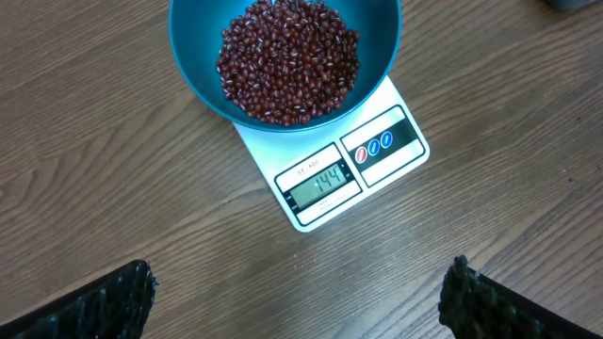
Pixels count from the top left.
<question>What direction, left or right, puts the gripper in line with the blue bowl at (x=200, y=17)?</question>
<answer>left</answer>
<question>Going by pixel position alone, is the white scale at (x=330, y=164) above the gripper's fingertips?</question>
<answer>yes</answer>
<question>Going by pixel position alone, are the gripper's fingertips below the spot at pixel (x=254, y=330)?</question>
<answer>no</answer>
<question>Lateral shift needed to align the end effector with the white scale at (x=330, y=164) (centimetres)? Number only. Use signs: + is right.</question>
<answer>2.6</answer>
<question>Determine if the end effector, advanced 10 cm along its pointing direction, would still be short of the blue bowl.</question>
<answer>yes</answer>
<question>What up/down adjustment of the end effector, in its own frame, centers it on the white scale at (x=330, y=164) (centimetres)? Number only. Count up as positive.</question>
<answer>-5.1</answer>
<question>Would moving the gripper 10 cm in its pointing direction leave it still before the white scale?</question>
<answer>yes</answer>
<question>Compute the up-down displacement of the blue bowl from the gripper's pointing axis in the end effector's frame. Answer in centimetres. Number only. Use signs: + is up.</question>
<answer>7.5</answer>
